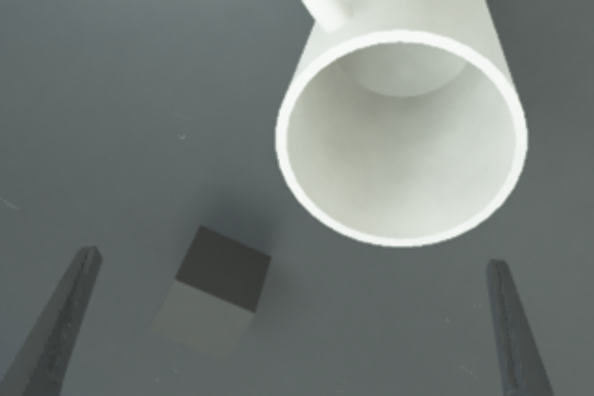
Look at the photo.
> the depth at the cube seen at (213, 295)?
32.2cm
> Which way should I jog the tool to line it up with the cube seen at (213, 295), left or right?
Left
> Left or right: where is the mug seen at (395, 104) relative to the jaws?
Right
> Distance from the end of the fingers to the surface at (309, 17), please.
18.0cm
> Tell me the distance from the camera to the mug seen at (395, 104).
28.7cm
